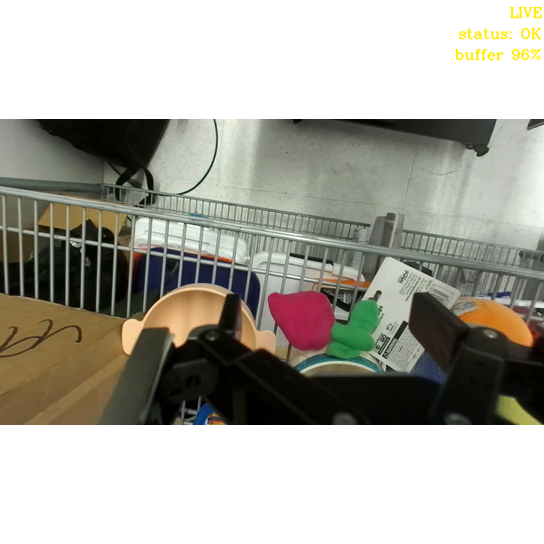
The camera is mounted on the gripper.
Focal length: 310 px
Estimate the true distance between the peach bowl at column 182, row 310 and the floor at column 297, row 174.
77.0 centimetres

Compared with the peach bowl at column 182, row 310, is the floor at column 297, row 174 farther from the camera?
Yes

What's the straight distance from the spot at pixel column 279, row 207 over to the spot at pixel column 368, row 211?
28.9 centimetres

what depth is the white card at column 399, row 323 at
32.0 centimetres

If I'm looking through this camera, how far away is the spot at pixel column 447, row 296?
30.0 centimetres

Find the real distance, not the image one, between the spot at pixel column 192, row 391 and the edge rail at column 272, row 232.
25.1 centimetres

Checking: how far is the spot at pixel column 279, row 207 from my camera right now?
103.0 centimetres

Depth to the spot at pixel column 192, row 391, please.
10.6 centimetres

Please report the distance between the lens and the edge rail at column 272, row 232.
34.1 centimetres

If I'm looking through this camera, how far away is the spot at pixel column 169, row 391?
10.3 centimetres

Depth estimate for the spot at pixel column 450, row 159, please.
95.3 centimetres

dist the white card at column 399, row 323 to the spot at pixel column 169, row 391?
27.3 centimetres

